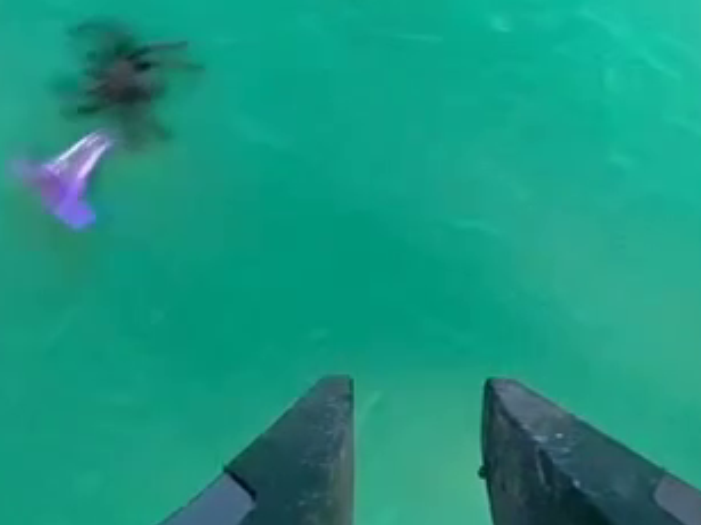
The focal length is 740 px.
> What is the depth value of the purple trinket at (62, 181)? Roughly is fine.
~188mm
> How far would I have to move to get from pixel (464, 108) to pixel (311, 473) in a straight line? Roughly is fine.
~138mm
> From where this photo was taken, how far away is pixel (535, 240)? Roughly is fine.
~196mm
